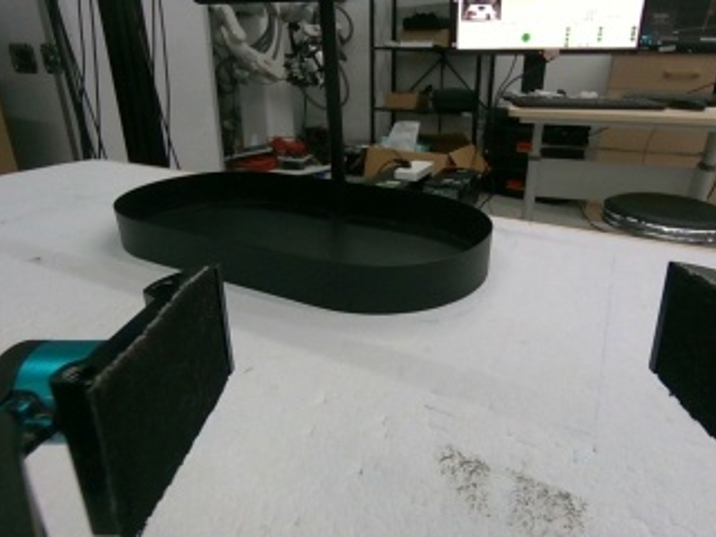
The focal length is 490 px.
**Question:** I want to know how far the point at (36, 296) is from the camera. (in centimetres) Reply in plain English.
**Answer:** From where the picture was taken, the point at (36, 296) is about 30.4 cm away.

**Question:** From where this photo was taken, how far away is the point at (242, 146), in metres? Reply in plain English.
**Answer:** The z-distance from the camera to the point at (242, 146) is 2.920 m.

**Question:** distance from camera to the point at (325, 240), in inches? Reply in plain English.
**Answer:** The point at (325, 240) is at a depth of 15.3 in.

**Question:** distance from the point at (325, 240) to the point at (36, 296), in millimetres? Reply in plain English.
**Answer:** A string stretched from the point at (325, 240) to the point at (36, 296) would measure 191 mm.

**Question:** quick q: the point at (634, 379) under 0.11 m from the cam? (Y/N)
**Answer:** N

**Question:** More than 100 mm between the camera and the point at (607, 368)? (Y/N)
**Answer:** Y

